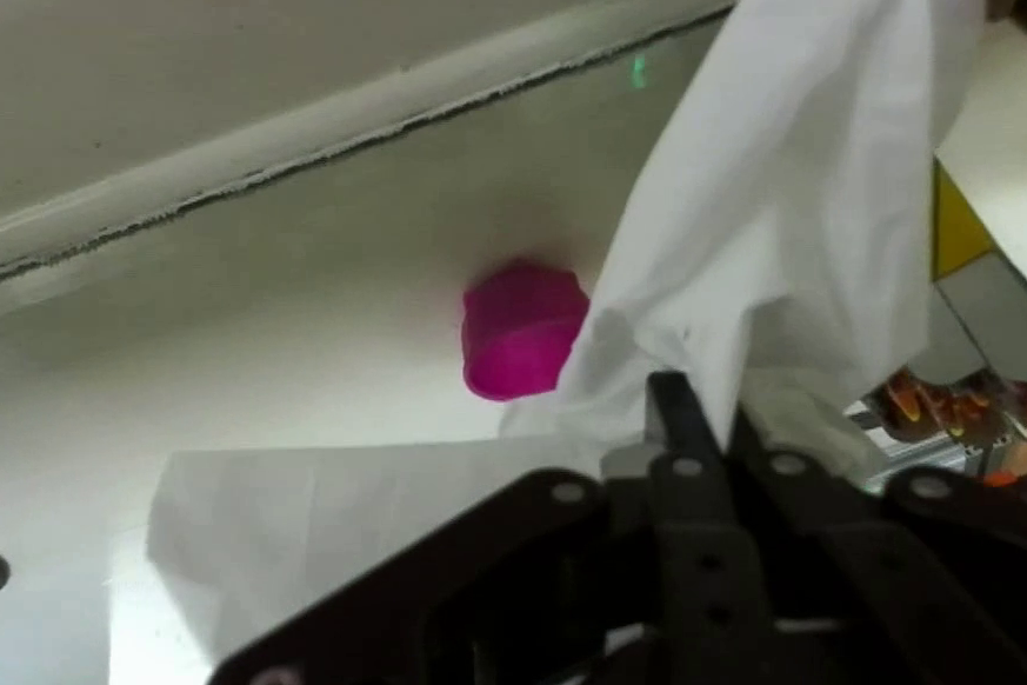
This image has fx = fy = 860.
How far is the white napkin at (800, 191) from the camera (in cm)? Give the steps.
True size ≈ 4.9 cm
Edges: (671, 120), (928, 263)
Apparent size = √((928 - 671)² + (263 - 120)²) = 294 px
Distance from the camera = focal length · true size / apparent size = 860 · 4.9 / 294 = 14.3 cm
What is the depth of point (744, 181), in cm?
14.6
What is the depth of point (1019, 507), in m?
0.115
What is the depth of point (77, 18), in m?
0.212
